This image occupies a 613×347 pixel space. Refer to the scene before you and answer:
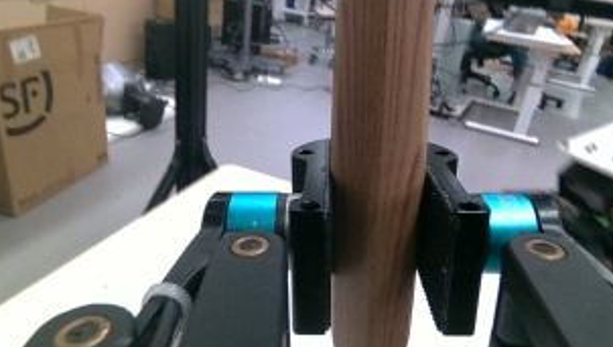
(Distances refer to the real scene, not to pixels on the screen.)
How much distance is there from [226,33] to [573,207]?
142.04 inches

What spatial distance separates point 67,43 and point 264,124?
46.73 inches

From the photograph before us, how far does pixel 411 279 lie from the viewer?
9.4cm

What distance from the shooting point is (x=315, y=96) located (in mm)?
3224

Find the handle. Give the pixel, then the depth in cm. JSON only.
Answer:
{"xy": [380, 116], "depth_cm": 8.1}

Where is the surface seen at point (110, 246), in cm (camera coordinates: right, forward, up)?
(-25.6, 59.2, -9.5)

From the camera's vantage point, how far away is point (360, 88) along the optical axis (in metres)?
0.081

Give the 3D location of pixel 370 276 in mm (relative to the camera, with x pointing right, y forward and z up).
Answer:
(13, 91, -21)

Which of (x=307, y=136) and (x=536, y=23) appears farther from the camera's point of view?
(x=536, y=23)

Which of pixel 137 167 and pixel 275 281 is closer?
pixel 275 281

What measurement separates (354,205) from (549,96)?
4.374 meters

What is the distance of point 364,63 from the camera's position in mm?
79

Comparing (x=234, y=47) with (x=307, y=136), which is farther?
(x=234, y=47)

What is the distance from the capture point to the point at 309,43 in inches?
181.40

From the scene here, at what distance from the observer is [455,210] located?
2.94 inches

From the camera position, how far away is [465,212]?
2.90 inches

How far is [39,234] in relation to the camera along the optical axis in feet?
5.067

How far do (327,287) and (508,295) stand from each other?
0.031 m
